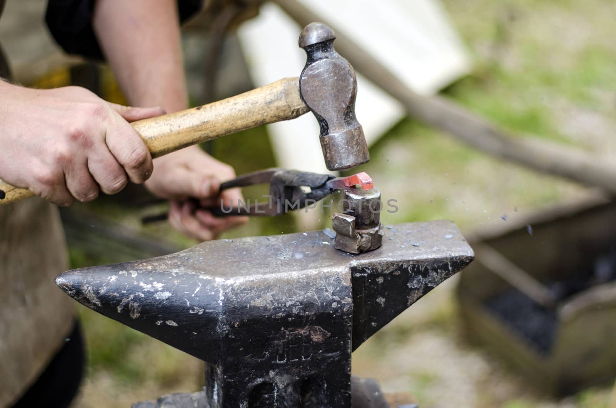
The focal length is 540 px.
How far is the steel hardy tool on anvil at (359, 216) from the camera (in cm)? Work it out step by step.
Edge pixels: (356, 187), (356, 253)
True size: about 12.5 cm
Size in pixels = 253 - 187 = 66 px
Distance = focal length * true size / size in pixels = 540 * 12.5 / 66 = 102.3 cm
